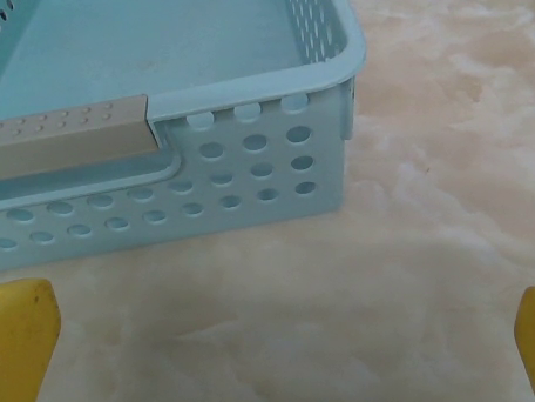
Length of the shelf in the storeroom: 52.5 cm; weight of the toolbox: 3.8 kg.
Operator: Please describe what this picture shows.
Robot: A light blue plastic basket with perforated sides and a grey-brown handle rests on a cream, marble-patterned surface, with yellow gripper fingertips at the lower edges.
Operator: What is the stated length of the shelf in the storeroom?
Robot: The stated length of the shelf is 52.5 cm.
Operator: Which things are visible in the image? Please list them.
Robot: Basket, marble-patterned surface, yellow gripper fingertips
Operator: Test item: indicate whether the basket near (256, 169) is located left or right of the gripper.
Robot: To reach the basket near (256, 169), the hand has to go left.
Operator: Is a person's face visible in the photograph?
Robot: No, it is not.
